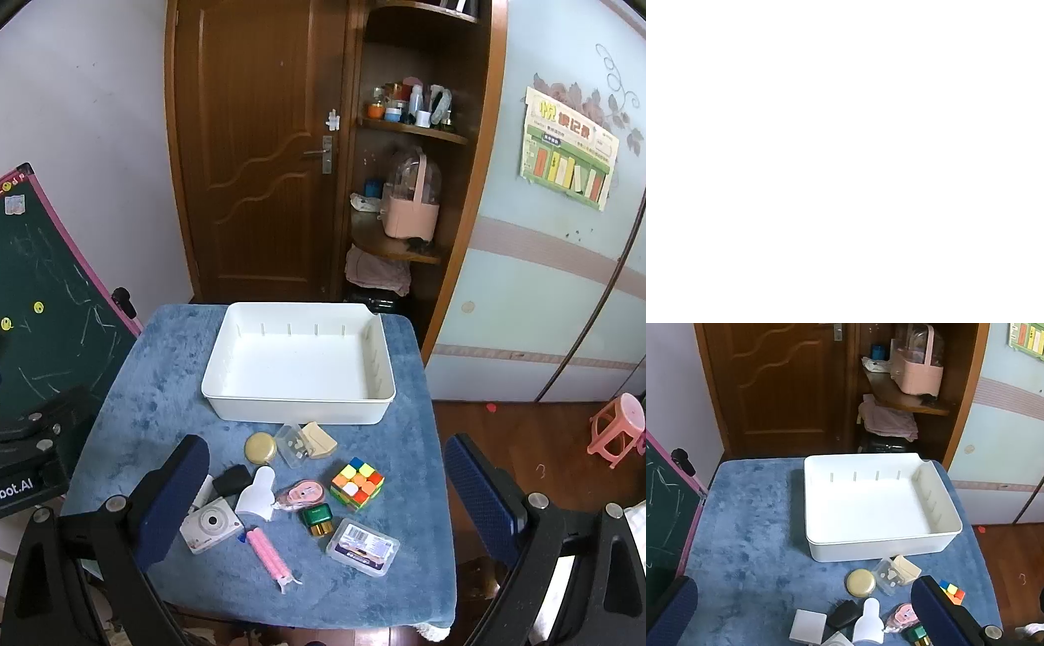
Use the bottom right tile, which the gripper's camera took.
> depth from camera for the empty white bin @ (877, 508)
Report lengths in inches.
~23.4 inches.
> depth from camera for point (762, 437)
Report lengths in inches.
~64.2 inches.
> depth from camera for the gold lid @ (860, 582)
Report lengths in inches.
~17.4 inches.
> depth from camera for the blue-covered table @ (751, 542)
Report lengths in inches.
~19.8 inches.
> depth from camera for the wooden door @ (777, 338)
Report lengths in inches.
~47.2 inches.
